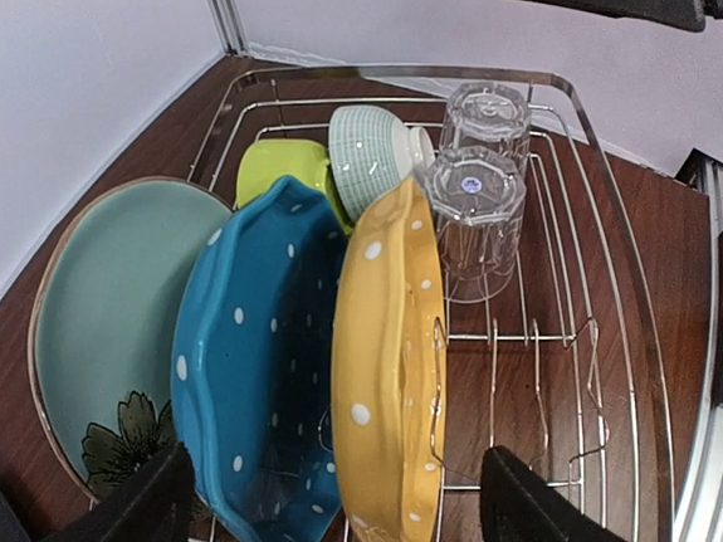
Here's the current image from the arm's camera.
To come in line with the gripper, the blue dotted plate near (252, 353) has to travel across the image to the right.
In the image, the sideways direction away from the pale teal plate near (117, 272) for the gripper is right.
